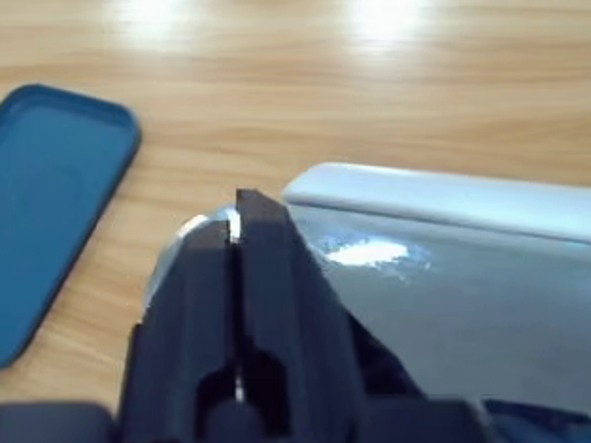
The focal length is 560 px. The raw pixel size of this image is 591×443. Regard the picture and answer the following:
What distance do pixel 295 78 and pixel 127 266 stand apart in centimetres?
17.9

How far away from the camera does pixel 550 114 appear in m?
0.344

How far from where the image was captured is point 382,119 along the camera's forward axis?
375 mm

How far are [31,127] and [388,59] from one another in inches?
11.78

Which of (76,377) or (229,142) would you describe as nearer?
(76,377)

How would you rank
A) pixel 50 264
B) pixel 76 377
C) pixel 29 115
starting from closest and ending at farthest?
1. pixel 76 377
2. pixel 50 264
3. pixel 29 115

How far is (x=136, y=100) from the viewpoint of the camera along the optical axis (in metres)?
0.449

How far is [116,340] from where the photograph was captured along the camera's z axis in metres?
0.363

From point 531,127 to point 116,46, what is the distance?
0.335m

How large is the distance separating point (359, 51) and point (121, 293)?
0.767ft

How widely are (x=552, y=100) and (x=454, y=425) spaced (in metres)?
0.330

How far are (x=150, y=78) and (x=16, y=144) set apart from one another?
0.435 feet

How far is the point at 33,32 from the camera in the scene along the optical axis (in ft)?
1.730

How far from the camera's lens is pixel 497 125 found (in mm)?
351

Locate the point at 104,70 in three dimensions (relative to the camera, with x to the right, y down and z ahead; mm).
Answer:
(-162, -128, 474)

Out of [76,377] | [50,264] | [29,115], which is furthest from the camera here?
[29,115]

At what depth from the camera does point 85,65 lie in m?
0.486

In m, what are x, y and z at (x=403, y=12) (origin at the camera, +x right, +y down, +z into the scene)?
(0.072, -0.142, 0.406)

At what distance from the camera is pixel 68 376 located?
36.1 cm

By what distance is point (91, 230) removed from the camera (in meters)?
0.406

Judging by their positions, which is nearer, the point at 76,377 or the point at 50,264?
the point at 76,377

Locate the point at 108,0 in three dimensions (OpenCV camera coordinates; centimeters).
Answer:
(-16.9, -19.9, 51.1)
